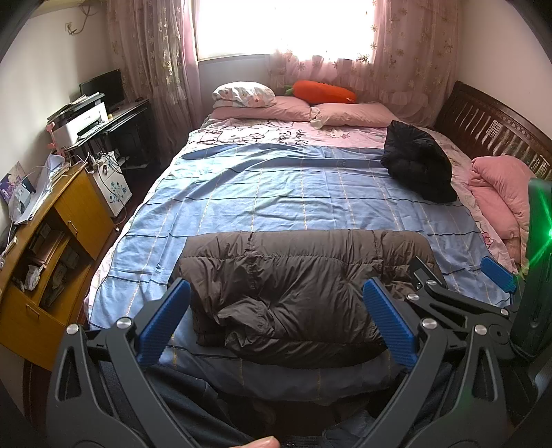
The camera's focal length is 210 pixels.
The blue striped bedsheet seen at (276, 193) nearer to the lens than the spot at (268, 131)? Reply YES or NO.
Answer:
YES
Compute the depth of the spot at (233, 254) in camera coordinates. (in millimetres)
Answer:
418 mm from the camera.
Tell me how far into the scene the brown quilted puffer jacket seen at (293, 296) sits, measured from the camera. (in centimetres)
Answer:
That's 34.8 cm.
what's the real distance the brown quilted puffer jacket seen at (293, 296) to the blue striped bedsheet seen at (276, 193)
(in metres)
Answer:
Roughly 0.444 m in a straight line.
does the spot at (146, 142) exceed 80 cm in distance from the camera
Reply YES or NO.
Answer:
YES
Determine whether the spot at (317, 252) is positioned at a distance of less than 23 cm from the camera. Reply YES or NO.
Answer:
NO
